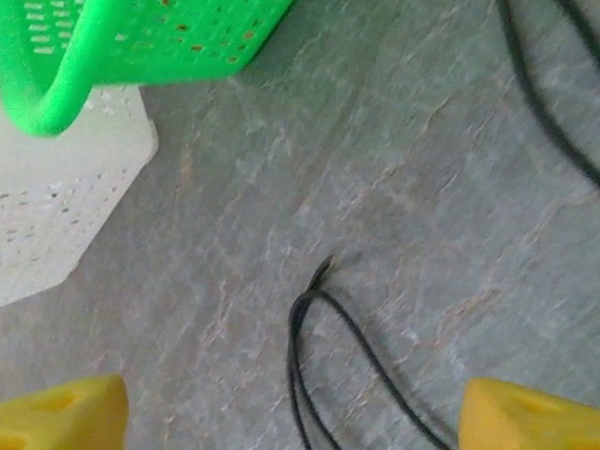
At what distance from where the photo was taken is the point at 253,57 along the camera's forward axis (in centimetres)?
25.8

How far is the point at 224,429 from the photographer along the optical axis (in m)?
0.29

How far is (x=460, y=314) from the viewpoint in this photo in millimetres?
183

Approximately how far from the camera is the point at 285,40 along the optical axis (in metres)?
0.24

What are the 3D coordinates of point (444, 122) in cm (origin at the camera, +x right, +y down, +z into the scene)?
(4.8, -3.4, 18.3)

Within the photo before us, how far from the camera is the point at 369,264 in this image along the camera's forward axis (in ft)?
0.69

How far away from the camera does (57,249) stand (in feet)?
1.19

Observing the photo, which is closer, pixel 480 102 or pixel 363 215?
pixel 480 102

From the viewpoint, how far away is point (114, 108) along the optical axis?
0.30m

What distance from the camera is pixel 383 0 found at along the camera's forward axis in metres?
0.20

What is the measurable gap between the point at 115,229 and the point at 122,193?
0.141 ft

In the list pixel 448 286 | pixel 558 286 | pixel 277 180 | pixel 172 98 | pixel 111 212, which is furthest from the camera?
pixel 111 212

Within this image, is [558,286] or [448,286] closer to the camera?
[558,286]

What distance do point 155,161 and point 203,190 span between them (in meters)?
0.06

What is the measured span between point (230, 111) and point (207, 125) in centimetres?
2.1

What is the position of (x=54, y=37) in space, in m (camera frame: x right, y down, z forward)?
(-0.113, -0.086, 0.249)

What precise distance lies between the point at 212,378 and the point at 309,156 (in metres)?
0.14

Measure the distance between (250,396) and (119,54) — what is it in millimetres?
168

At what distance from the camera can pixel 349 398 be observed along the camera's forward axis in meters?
0.22

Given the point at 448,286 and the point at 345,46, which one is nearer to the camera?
the point at 448,286

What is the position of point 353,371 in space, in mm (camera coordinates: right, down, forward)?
(21, 56, 219)

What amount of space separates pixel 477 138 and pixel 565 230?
0.04 metres

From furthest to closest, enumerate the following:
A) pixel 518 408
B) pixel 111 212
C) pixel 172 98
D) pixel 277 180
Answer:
pixel 111 212 → pixel 172 98 → pixel 277 180 → pixel 518 408
